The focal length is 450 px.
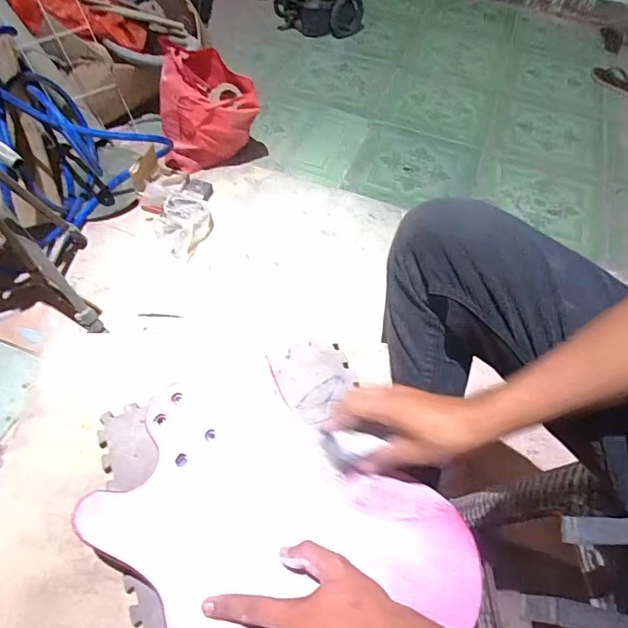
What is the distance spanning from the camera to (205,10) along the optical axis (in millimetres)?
1793

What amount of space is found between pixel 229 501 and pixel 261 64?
5.505ft

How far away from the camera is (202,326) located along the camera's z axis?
1.06m

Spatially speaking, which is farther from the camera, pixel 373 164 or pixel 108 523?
pixel 373 164

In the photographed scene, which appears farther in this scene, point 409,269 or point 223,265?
point 223,265

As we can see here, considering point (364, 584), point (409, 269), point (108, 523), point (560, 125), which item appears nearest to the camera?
point (364, 584)

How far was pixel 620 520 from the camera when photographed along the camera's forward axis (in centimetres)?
38.9

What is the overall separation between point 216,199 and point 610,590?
3.831 ft

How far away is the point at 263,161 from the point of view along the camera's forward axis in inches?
54.91

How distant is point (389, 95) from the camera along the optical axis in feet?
5.23

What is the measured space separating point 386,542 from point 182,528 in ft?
0.65

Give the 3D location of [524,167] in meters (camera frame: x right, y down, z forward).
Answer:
(0.684, -0.475, 1.463)

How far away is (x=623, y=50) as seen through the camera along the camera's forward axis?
6.062 feet

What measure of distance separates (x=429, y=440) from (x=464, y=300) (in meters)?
0.15

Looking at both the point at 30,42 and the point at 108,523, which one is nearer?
the point at 108,523

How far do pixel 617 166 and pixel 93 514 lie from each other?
1.78m

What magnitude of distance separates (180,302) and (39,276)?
1.004ft

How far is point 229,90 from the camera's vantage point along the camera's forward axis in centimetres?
122.2

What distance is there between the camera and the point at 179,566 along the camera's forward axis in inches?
16.35

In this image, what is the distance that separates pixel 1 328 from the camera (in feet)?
3.38

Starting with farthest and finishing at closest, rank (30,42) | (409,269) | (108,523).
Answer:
(30,42) → (409,269) → (108,523)

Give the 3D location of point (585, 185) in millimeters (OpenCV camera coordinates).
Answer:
(879, -415, 1463)

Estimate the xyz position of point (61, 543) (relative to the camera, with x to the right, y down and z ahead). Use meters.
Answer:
(-0.259, 0.236, 0.464)
